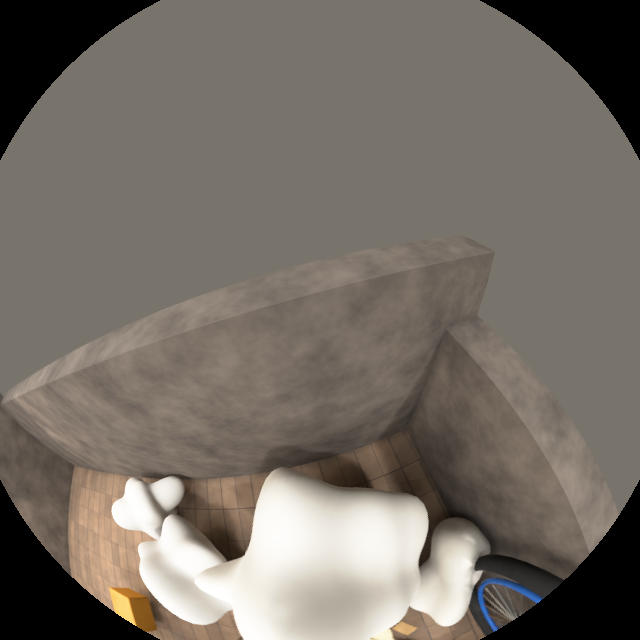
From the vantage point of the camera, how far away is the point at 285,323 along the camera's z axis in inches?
17.55

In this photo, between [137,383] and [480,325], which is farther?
[480,325]

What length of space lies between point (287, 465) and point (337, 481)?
0.301 m

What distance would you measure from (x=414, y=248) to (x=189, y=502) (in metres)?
1.805

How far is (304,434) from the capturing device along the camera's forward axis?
31.43 inches

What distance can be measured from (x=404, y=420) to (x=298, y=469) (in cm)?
67.9

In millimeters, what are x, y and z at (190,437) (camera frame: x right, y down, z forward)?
(-502, 456, 644)

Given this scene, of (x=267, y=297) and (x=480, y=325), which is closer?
(x=267, y=297)

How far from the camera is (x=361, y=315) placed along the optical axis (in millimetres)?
487

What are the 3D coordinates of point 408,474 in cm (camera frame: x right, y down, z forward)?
(49.9, 87.2, 92.5)

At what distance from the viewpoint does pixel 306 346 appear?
500 millimetres

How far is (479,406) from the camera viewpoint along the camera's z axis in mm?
498

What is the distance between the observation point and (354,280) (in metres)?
0.434

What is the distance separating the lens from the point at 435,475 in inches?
32.25

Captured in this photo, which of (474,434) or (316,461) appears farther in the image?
(316,461)

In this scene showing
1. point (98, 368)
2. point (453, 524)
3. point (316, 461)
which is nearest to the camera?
point (98, 368)

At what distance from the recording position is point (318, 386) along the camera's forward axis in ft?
1.999

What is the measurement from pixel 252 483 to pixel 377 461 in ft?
2.496

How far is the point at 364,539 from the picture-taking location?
31.1cm

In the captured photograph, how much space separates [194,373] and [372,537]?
1.983 ft

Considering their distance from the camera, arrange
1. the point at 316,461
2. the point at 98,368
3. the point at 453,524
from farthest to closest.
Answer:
the point at 316,461
the point at 453,524
the point at 98,368

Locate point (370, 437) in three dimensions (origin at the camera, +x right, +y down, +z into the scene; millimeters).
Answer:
(278, 648, 1045)

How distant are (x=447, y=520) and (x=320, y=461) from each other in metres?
0.791
